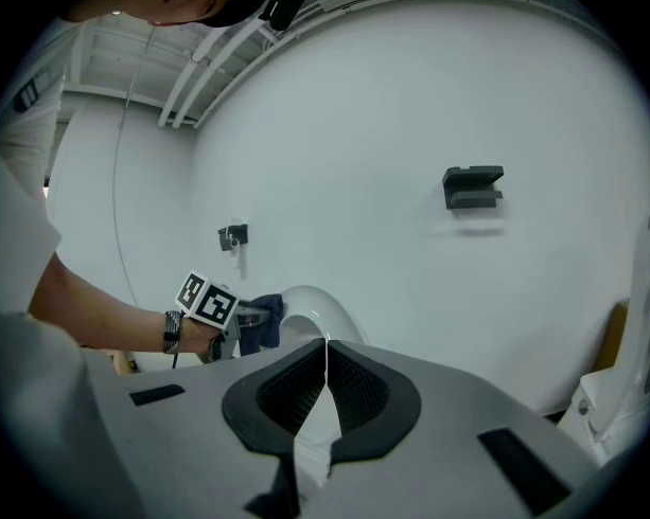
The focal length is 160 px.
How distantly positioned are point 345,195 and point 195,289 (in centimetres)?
53.5

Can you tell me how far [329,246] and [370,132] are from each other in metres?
0.466

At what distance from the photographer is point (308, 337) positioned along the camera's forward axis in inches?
13.36

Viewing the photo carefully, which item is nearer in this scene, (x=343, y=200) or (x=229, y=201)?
(x=343, y=200)

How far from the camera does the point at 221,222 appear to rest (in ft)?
3.334

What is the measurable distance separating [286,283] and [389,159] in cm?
66.3

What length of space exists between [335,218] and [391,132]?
1.255 feet

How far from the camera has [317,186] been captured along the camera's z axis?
623 mm

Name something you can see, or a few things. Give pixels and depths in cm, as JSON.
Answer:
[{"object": "blue cloth", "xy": [268, 304], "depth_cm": 33.6}]

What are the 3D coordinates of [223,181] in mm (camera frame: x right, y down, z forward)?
(-738, -566, 991)

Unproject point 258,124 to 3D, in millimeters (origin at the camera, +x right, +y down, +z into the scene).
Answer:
(-421, -848, 795)

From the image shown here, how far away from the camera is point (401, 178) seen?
1.539 feet

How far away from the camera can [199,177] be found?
1232 millimetres

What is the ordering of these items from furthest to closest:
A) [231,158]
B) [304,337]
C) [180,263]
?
[180,263] > [231,158] > [304,337]

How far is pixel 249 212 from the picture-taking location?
84.6 centimetres

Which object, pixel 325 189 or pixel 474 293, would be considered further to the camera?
pixel 325 189

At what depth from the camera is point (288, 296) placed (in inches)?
13.81

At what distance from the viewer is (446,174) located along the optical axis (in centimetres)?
34.9
